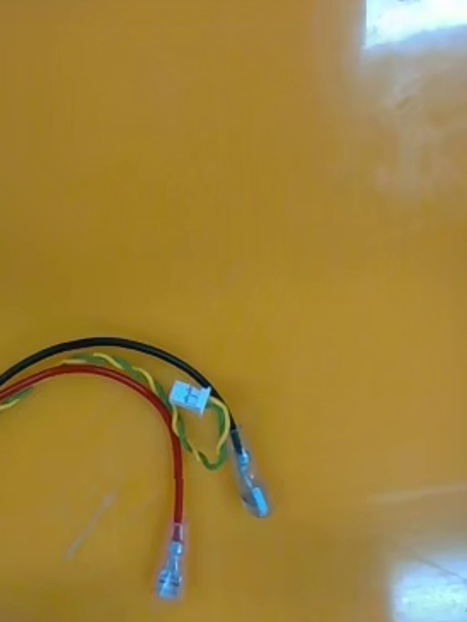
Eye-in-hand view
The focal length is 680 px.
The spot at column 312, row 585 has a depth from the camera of 17.5 cm.
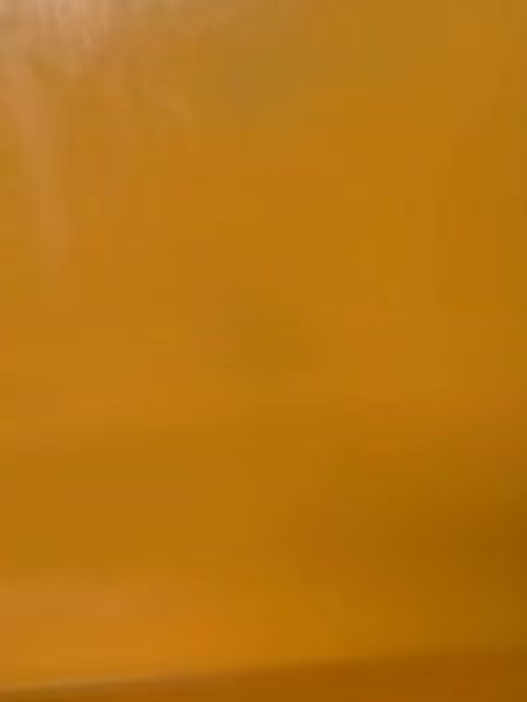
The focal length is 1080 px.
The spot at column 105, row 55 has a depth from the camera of 18.8 cm.
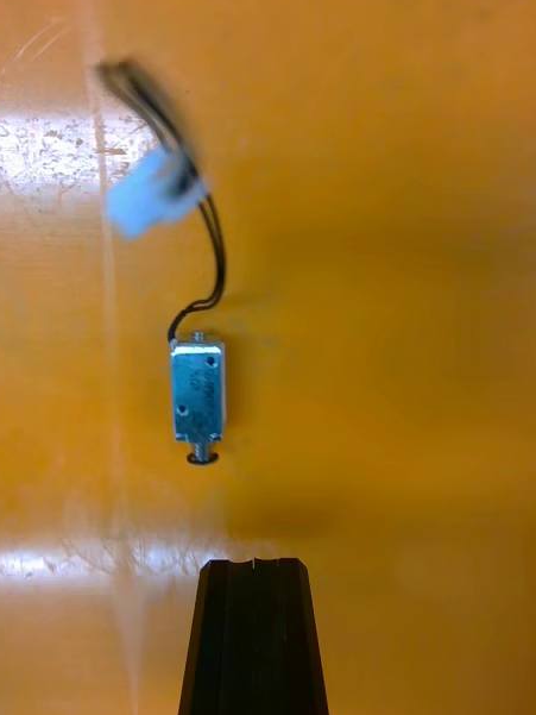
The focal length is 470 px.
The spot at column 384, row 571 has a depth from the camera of 11.9 cm.
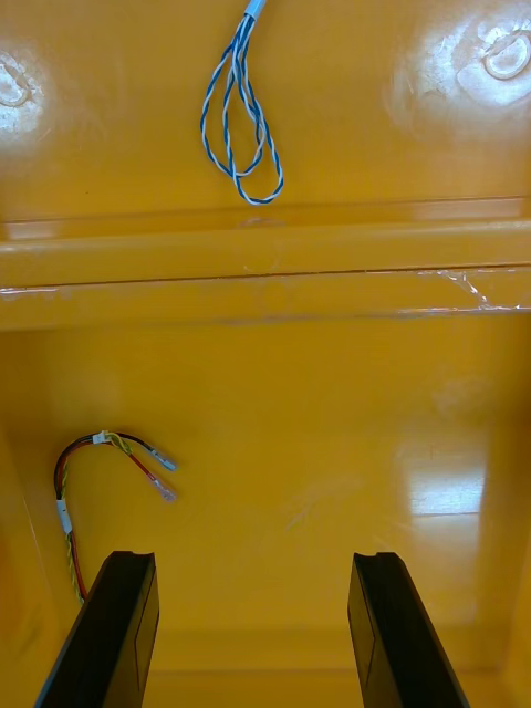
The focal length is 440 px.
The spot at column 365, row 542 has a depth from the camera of 26.6 cm.
